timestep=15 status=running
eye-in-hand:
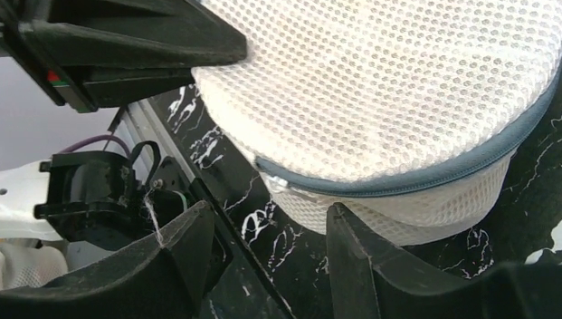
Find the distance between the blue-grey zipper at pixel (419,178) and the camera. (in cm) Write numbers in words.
Thirteen centimetres.
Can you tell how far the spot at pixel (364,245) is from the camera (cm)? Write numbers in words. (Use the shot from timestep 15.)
Ten centimetres.
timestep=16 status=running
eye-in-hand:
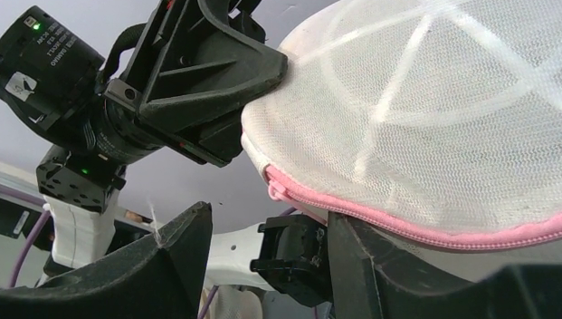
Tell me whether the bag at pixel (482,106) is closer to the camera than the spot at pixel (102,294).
No.
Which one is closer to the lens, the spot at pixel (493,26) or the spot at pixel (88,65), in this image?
The spot at pixel (493,26).
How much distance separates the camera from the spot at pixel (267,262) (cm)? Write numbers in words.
Forty-one centimetres.
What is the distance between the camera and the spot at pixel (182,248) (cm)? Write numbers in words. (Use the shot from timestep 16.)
Ten centimetres.
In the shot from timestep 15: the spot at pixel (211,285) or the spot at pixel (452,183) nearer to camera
The spot at pixel (452,183).
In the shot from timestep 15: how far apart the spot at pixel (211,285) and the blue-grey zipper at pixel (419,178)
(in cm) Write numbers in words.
Thirty-one centimetres.
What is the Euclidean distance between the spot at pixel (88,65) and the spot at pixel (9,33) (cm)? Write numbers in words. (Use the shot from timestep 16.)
Four centimetres.
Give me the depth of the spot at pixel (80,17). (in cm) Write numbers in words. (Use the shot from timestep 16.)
Sixty centimetres.
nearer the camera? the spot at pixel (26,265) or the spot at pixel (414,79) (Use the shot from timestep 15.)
The spot at pixel (414,79).
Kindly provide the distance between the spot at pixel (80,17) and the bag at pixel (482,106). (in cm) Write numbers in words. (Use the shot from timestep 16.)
Sixty-four centimetres.
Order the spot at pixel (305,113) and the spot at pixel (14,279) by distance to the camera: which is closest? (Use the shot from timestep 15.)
The spot at pixel (305,113).
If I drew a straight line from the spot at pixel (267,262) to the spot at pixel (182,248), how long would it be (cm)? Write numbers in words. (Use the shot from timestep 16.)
Thirty-two centimetres.
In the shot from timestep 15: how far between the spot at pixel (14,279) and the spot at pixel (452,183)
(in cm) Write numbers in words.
Sixty-eight centimetres.
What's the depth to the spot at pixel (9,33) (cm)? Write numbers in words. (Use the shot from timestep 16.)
Twenty-three centimetres.
